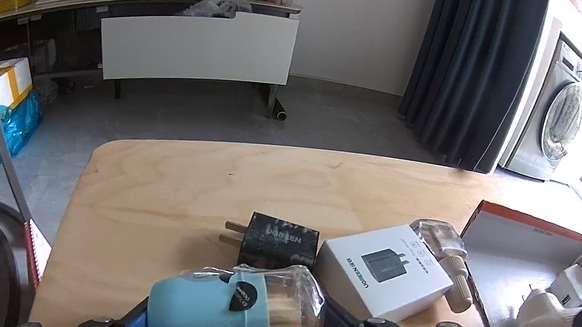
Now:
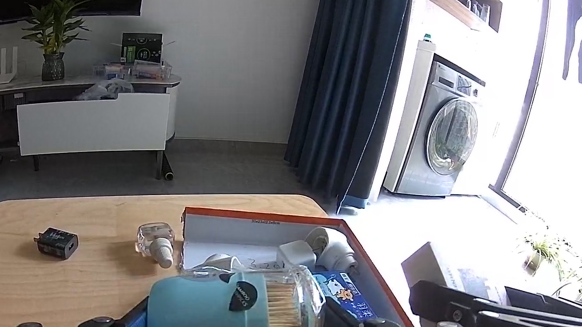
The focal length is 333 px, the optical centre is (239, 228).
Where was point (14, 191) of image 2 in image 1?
[91, 122]
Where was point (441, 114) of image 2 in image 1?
[560, 96]
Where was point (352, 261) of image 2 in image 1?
out of view
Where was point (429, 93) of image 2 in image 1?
[552, 72]
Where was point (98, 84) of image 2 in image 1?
[208, 0]
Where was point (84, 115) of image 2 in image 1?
[191, 35]
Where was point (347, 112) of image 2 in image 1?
[483, 76]
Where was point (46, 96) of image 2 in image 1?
[139, 11]
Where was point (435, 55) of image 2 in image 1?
[561, 34]
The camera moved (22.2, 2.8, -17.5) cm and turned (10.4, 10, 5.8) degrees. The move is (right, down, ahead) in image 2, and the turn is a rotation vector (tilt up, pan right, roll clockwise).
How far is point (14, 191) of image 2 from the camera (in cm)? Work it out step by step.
Same point in image 1: (91, 122)
Lens distortion: too large to triangulate
Estimated depth ≈ 115.8 cm
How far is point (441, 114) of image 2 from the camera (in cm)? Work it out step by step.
Same point in image 1: (560, 96)
Lens distortion: too large to triangulate
Estimated depth ≈ 150.4 cm
